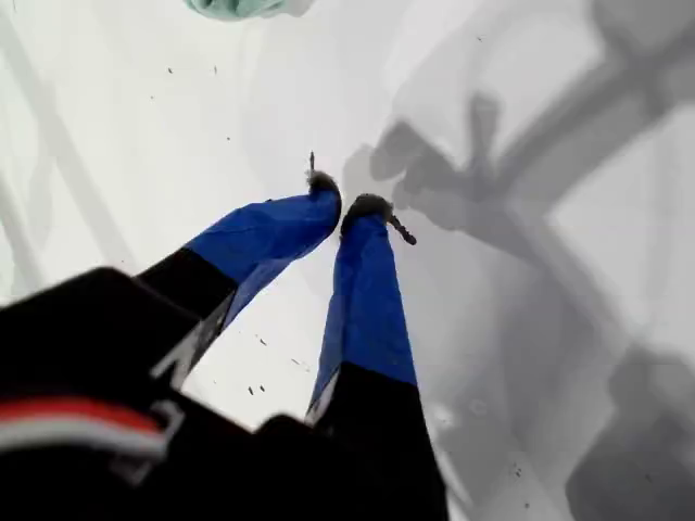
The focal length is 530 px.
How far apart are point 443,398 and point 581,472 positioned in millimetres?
46

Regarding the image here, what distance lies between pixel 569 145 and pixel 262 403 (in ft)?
0.660

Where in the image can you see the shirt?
[245, 8]

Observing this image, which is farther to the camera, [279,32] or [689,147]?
[279,32]

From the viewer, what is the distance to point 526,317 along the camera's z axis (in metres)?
0.147

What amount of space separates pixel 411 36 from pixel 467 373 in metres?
0.102

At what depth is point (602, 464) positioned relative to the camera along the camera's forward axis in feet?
0.499

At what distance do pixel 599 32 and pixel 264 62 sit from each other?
100 millimetres

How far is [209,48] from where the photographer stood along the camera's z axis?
0.606ft

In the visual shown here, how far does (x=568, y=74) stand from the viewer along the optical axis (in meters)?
0.113

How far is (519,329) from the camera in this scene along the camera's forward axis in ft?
0.494

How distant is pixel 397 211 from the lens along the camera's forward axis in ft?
0.521

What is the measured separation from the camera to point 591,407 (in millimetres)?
147

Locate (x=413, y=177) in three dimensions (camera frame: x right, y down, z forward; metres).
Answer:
(0.019, -0.024, 0.150)

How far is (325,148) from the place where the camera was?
0.546 feet

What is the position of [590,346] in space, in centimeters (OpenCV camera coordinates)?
(6.4, 2.2, 13.9)
